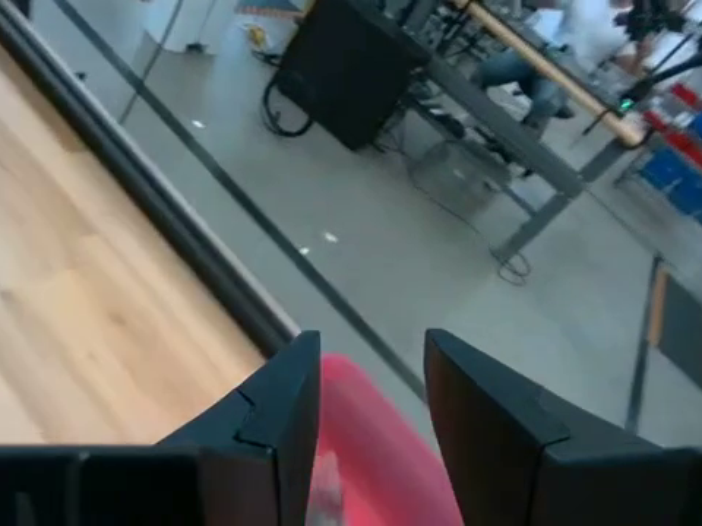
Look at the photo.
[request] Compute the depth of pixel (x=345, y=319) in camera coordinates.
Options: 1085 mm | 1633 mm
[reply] 1633 mm
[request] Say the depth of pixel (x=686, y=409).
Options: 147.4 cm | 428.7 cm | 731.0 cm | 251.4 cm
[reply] 251.4 cm
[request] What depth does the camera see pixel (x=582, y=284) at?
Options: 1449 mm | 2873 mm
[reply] 2873 mm
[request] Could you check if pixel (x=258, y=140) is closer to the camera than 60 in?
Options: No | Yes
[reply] No
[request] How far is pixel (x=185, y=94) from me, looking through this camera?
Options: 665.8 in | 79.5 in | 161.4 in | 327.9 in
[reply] 79.5 in
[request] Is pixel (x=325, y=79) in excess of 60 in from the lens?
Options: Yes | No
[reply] Yes
